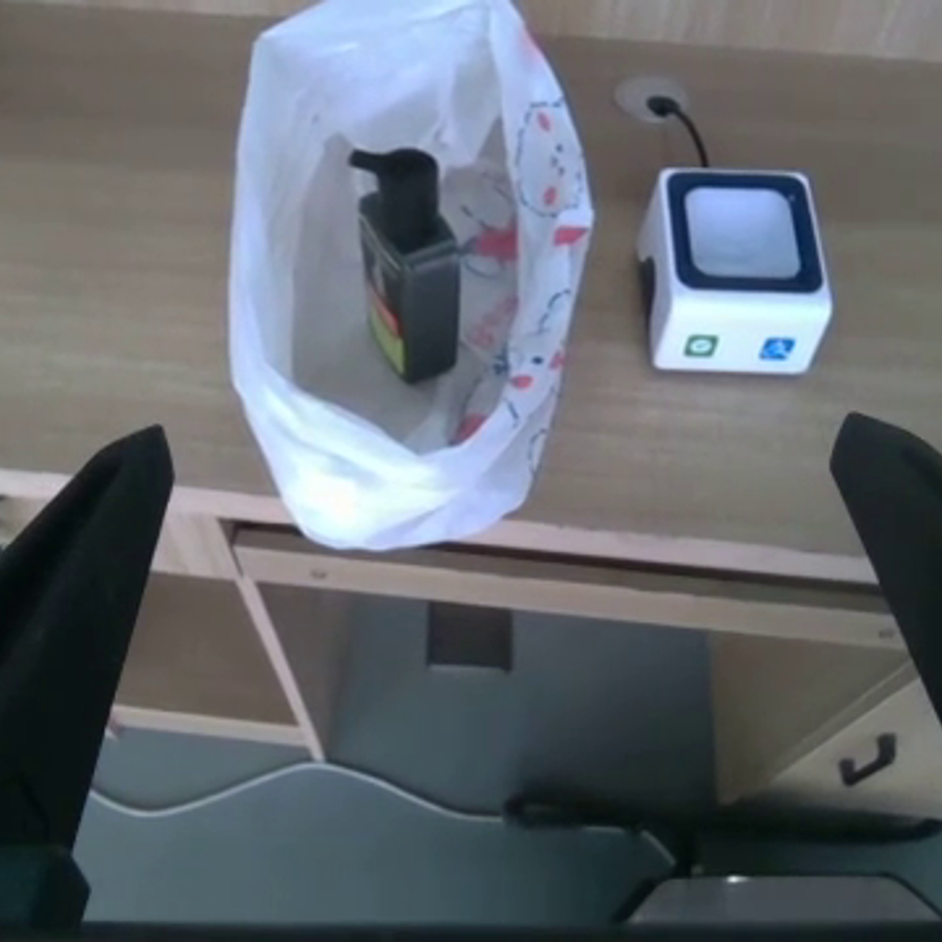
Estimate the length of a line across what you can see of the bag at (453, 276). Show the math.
Real size ≈ 19.5 cm
Opposite edges: (228, 276), (582, 276)
Size in the image = 582 - 228 = 354 px
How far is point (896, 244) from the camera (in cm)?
60.0
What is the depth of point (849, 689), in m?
0.748
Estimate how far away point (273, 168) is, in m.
0.491
